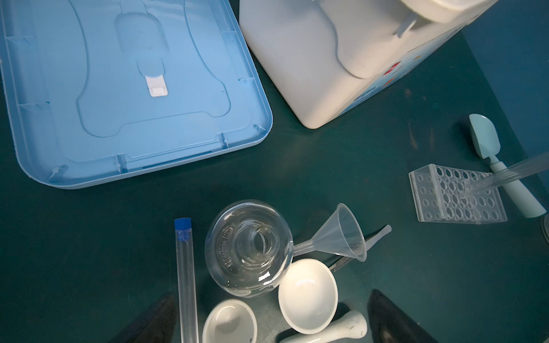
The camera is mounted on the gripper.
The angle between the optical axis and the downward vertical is 26°.
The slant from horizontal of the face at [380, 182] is 0°.
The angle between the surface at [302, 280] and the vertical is 82°.
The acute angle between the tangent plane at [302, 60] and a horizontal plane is 86°.
